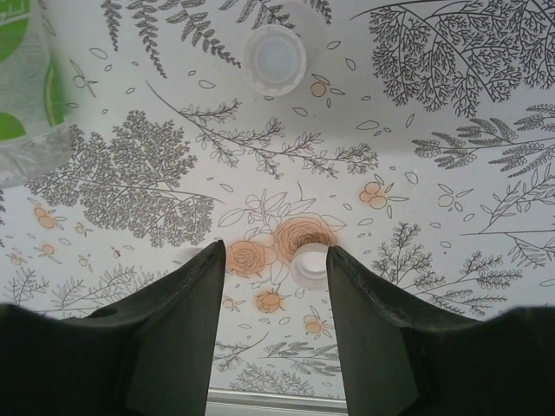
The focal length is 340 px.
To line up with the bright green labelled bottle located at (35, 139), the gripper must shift left.
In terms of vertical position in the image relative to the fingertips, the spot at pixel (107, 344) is further down.
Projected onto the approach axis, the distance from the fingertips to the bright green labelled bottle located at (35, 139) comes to 5.3 cm.
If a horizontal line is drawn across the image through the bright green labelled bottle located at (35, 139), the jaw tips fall below it.
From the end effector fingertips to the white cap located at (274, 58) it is 9.5 cm.
